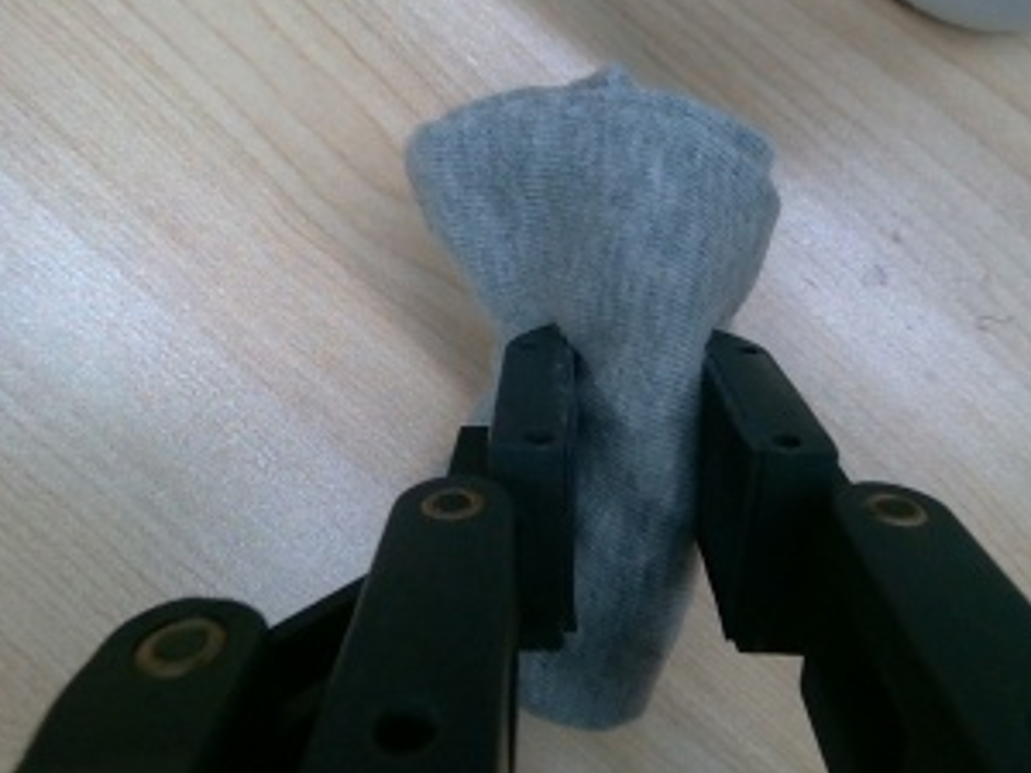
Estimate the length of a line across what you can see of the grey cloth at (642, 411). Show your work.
Real size ≈ 6.5 cm
Edges: (573, 85), (684, 606)
Apparent size = √((684 − 573)² + (606 − 85)²) = 533 px
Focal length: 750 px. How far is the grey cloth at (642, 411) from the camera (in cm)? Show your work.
Depth = focal length × real size ÷ apparent size = 750 × 6.5 ÷ 533 = 9.1 cm
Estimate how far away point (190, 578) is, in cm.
13.1
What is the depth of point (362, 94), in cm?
13.1
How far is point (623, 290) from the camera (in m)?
0.087
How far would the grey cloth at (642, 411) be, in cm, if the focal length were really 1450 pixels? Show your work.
Depth = focal length × real size ÷ apparent size = 1450 × 6.5 ÷ 533 = 17.7 cm
